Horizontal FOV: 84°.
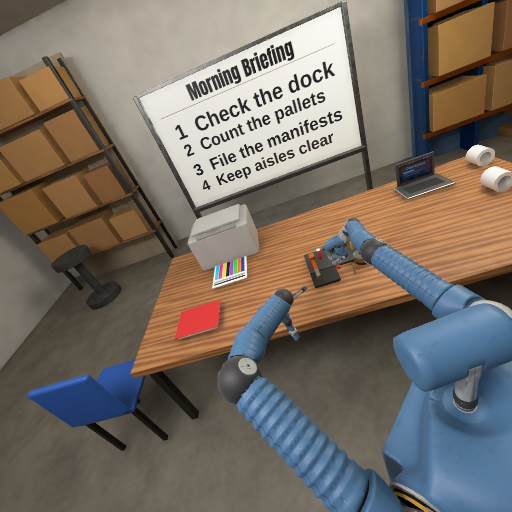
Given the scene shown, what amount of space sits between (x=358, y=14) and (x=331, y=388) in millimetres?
4421

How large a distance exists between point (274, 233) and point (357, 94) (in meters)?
1.852

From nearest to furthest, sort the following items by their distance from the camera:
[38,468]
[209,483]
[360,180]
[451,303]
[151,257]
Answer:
[451,303] → [209,483] → [38,468] → [360,180] → [151,257]

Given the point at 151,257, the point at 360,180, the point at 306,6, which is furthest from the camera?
the point at 151,257

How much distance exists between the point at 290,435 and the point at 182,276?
86.43 inches

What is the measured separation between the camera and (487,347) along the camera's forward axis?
0.516 m

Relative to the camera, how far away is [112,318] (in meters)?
3.904

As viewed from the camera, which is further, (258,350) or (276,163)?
(276,163)

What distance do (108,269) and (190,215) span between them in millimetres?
1840

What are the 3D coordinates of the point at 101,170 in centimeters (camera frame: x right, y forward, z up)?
(-213.2, 389.6, 118.0)

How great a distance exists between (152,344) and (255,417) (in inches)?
63.21

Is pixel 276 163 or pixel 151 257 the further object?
pixel 151 257

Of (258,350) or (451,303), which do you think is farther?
(451,303)

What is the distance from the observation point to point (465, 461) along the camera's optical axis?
1.685 ft

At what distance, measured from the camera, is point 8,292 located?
4.297 m

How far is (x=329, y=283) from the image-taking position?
1856mm

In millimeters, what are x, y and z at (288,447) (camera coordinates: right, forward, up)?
(66, 576, -390)

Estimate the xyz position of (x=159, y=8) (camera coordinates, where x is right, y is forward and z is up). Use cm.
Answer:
(-119.7, 350.2, 306.9)

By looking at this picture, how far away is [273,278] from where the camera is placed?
6.988ft

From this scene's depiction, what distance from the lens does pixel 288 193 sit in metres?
4.883

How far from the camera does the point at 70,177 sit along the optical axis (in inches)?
153.49

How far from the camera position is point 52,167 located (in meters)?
3.816

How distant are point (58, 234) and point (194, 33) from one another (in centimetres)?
356.0
